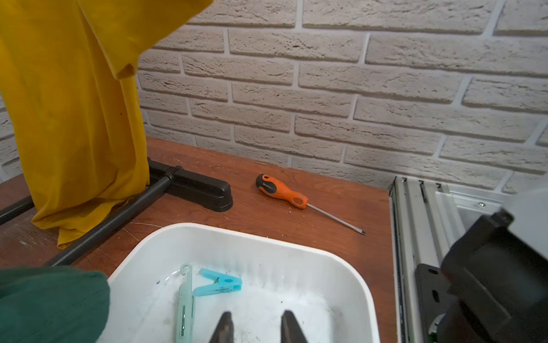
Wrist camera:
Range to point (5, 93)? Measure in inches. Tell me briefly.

The camera sees point (5, 93) at a depth of 10.4in.

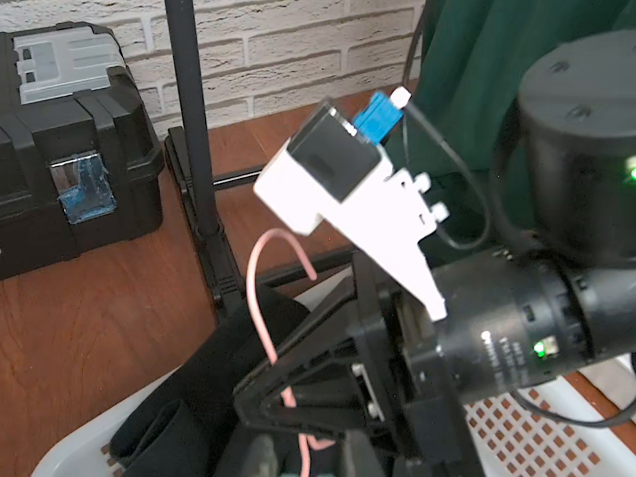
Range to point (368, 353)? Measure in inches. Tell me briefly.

The camera sees point (368, 353) at a depth of 7.9in.

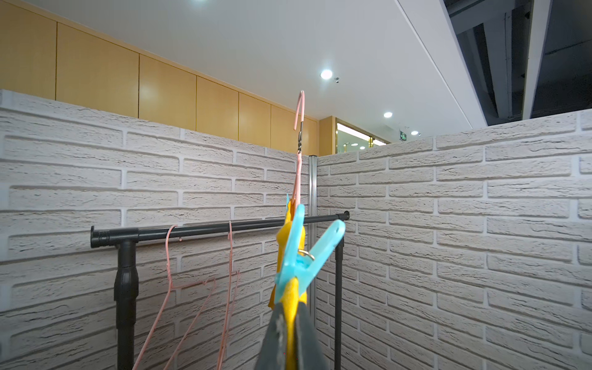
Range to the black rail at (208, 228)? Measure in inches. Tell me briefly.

The camera sees the black rail at (208, 228) at a depth of 16.6in.

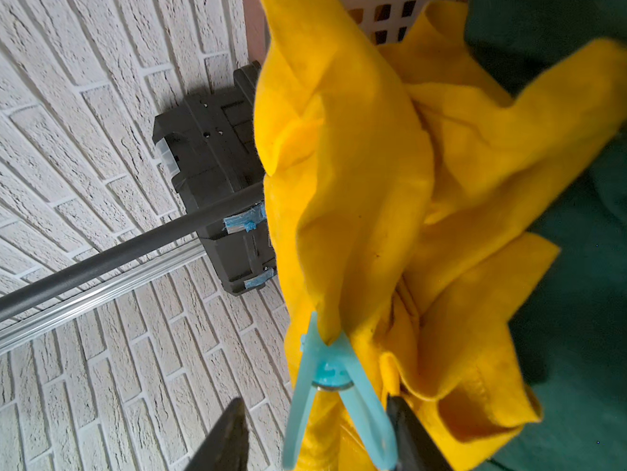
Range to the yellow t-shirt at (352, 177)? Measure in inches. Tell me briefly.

The camera sees the yellow t-shirt at (352, 177) at a depth of 3.4in.

